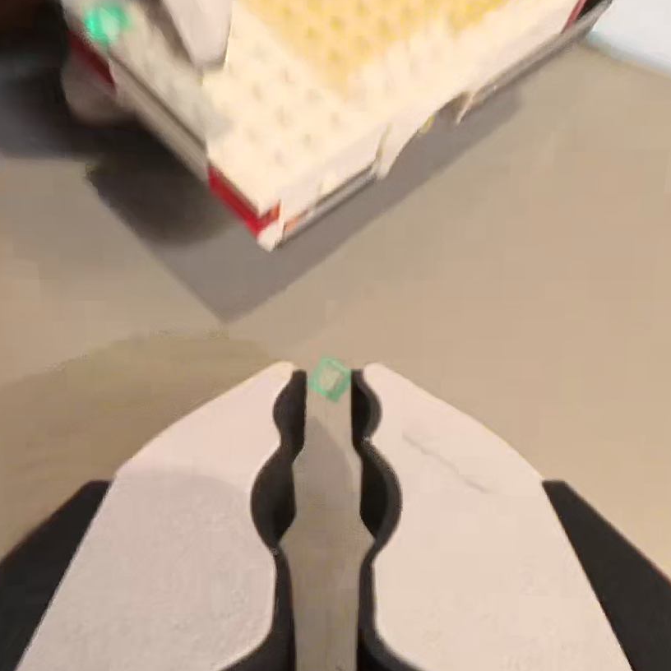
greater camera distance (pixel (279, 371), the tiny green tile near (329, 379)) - The tiny green tile near (329, 379)
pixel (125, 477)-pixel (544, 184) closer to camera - Pixel (125, 477)
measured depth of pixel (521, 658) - 6.6cm
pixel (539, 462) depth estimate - 19.3cm
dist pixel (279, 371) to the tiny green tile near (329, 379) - 7.7cm
